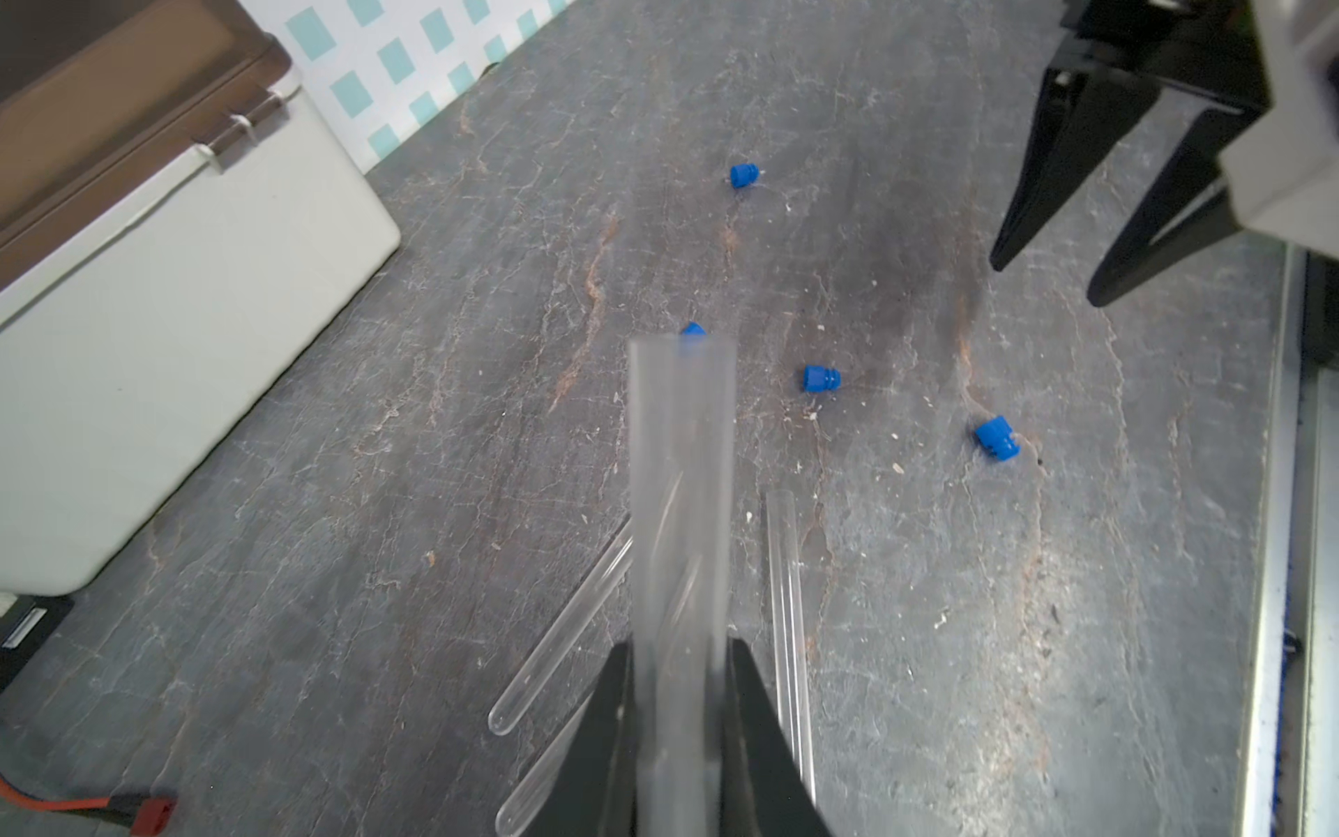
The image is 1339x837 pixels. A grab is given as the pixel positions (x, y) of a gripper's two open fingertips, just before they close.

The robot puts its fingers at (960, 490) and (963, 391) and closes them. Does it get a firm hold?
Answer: No

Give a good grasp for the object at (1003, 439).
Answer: [[967, 457], [1023, 432]]

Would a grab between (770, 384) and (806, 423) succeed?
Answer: No

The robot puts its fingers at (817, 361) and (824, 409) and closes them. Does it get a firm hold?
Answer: Yes

